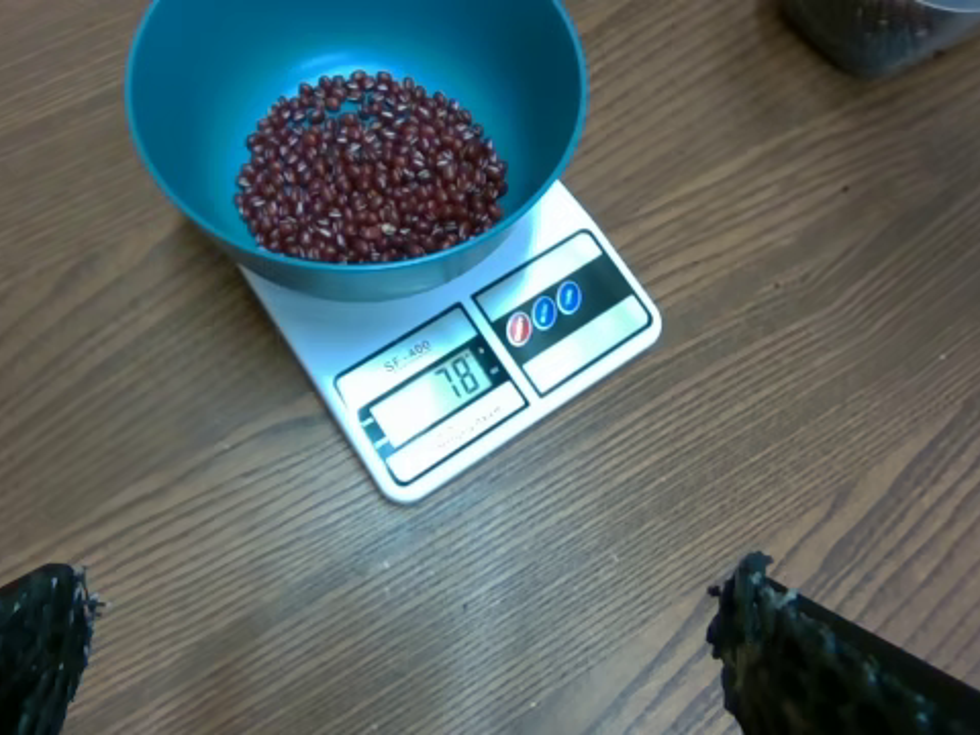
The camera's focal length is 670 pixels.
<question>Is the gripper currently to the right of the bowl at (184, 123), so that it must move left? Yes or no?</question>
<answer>Yes</answer>
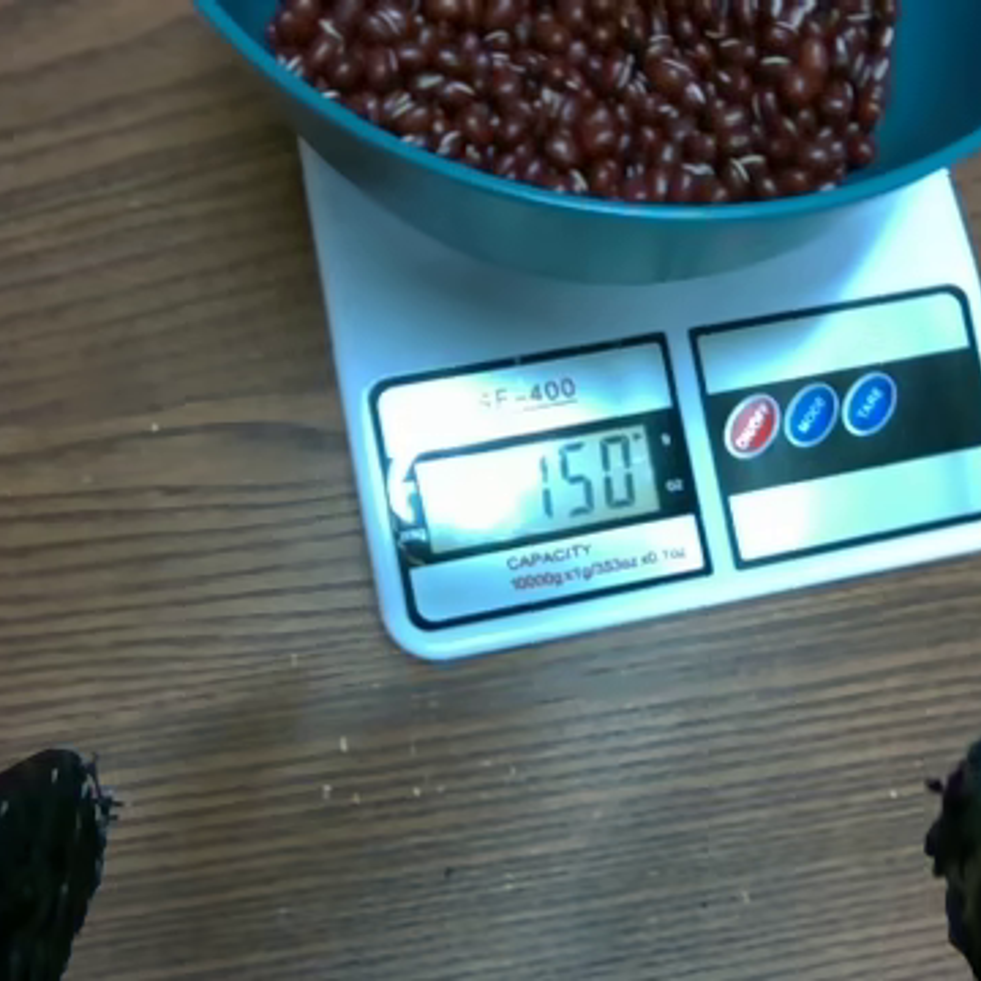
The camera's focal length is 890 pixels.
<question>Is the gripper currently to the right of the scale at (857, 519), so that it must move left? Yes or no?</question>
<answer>No</answer>
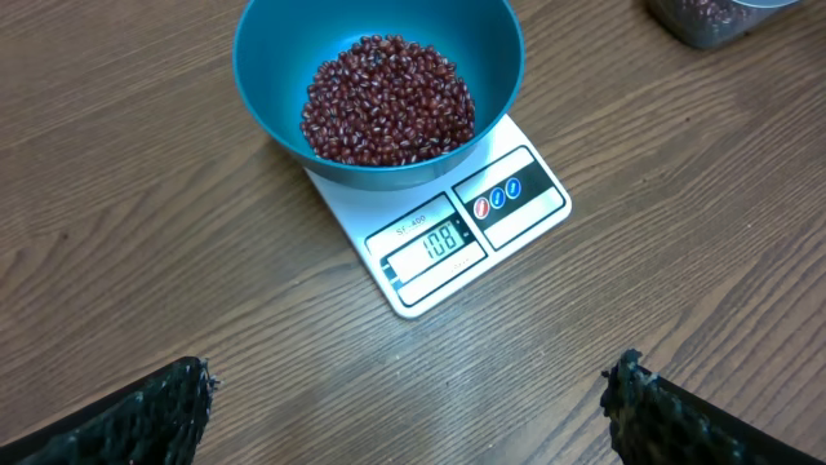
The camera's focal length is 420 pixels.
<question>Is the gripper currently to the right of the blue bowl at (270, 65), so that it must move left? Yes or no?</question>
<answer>Yes</answer>
